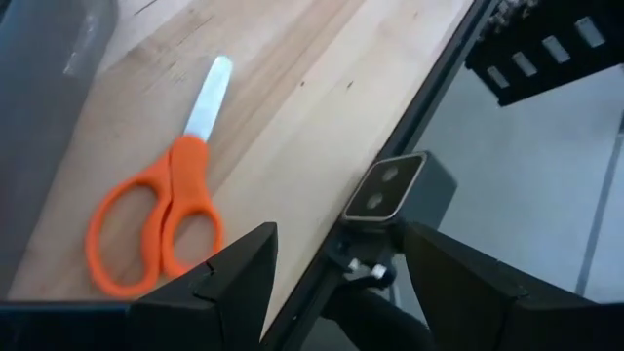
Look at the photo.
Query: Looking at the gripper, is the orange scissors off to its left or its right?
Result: left
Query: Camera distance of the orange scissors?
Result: 15.1 cm
